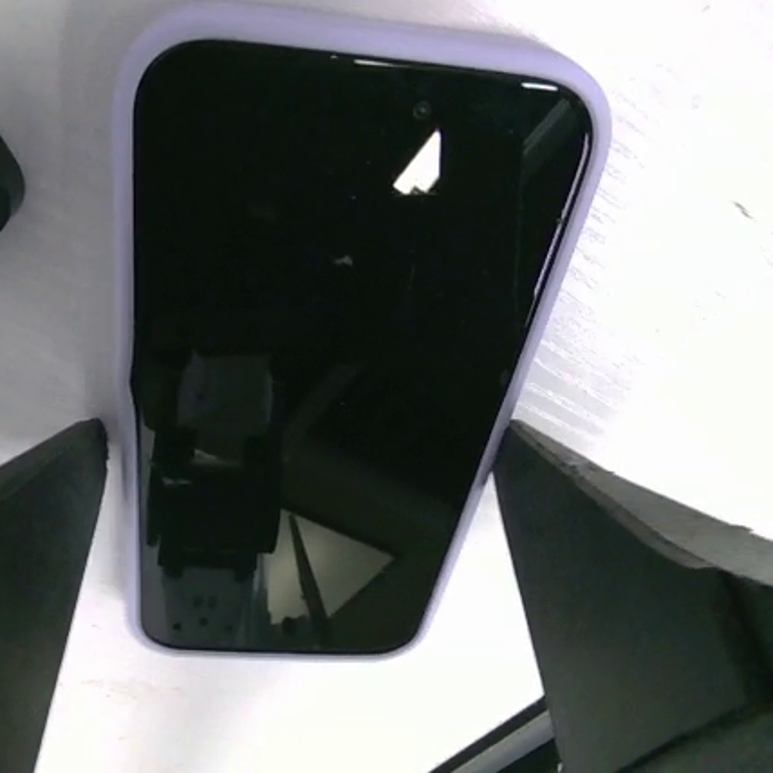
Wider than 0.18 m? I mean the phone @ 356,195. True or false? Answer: False
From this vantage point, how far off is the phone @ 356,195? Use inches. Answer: About 4 in.
